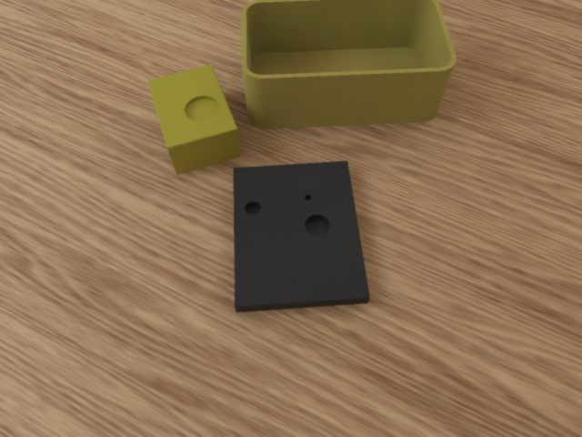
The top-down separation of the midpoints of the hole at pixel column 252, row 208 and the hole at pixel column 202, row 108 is 0.070 m.
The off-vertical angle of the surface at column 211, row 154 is 0 degrees.
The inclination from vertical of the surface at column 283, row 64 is 90 degrees.
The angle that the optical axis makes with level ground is 59 degrees.
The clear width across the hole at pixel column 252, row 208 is 0.010 m.
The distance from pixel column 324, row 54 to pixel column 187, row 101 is 0.118 m.
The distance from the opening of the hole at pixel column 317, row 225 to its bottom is 0.005 m.
